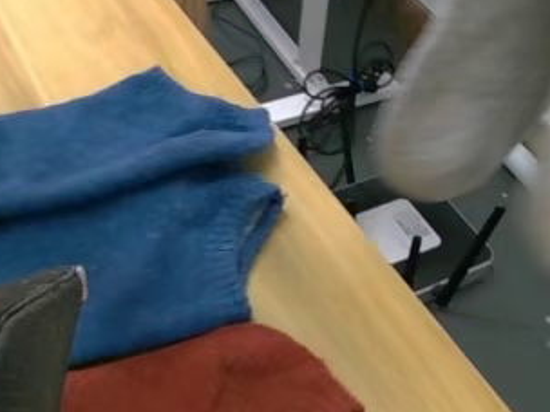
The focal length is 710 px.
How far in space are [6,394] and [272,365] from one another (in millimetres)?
201

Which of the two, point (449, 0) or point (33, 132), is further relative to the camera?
point (33, 132)

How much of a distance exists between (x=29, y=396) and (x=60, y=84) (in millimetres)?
318

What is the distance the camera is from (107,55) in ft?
1.292

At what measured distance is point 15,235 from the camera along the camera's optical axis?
0.975 feet

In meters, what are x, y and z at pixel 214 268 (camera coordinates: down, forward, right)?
(0.026, 0.291, -0.025)

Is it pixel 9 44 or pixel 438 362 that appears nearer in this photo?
pixel 438 362

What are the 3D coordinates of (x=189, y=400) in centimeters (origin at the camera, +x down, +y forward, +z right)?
(7.1, 25.6, -3.1)

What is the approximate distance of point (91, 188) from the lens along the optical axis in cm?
31.1

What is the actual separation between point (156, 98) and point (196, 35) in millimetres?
70

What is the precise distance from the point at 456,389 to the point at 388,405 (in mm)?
29

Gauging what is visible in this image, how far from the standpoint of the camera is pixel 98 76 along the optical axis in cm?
37.9

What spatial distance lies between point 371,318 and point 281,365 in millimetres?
47

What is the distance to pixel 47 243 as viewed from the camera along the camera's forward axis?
0.297 m

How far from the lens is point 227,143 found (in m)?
0.329

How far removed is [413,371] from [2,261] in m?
0.170

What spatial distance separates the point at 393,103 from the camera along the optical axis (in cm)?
27.6

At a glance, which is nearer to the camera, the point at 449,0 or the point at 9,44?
the point at 449,0

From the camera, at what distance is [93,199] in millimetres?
314

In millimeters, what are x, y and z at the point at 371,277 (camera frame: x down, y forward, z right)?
(31, 306, 42)

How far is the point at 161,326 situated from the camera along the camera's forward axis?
27.5cm
